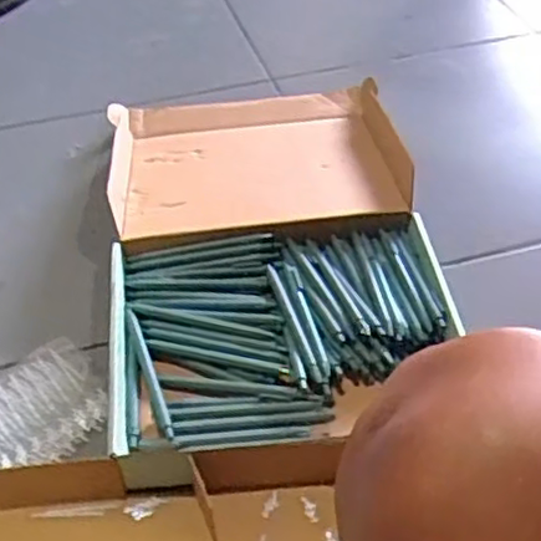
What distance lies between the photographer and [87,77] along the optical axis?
118.5 cm

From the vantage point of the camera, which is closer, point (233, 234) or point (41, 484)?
point (41, 484)

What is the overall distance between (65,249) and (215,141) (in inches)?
8.79

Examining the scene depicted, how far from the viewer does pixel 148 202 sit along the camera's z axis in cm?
84.0

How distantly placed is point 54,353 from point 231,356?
0.555 feet

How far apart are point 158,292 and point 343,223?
0.194 meters

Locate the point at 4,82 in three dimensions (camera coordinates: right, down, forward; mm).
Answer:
(-386, -272, 1145)

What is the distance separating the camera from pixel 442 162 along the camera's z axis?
1004 millimetres

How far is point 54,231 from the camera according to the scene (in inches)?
33.81

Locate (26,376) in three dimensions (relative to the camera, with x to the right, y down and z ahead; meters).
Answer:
(-0.221, 0.096, 0.712)

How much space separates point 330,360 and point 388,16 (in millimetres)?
794

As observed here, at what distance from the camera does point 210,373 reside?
2.284 feet

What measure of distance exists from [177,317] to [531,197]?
0.530 meters

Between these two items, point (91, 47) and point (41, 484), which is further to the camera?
point (91, 47)

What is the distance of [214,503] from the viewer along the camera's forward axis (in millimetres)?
615

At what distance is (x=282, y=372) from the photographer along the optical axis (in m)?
0.686

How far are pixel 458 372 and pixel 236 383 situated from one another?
1.527 feet

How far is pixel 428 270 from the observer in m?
0.740

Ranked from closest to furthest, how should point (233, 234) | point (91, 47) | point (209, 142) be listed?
point (233, 234)
point (209, 142)
point (91, 47)

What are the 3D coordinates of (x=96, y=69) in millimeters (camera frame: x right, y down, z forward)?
(-261, -302, 1185)

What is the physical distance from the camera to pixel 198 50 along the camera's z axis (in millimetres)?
1220

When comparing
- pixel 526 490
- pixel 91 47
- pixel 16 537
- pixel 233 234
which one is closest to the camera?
pixel 526 490

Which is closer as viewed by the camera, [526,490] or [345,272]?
[526,490]
